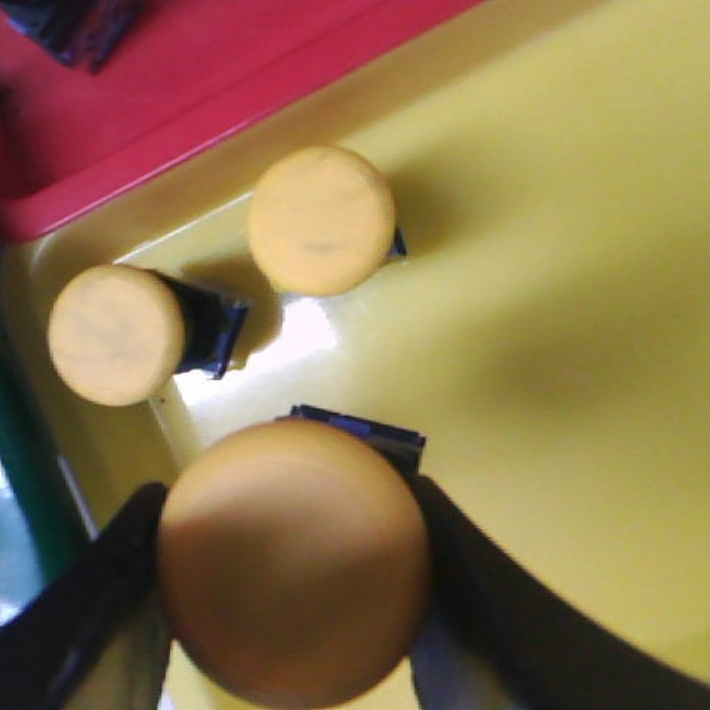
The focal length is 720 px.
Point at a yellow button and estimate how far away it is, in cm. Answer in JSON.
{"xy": [116, 321], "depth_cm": 20.0}
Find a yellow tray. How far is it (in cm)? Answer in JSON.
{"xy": [559, 332], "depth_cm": 24.7}
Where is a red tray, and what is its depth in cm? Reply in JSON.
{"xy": [34, 141], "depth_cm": 28.3}
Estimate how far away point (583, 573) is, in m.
0.248
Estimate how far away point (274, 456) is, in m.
0.097
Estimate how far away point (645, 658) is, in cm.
6.7
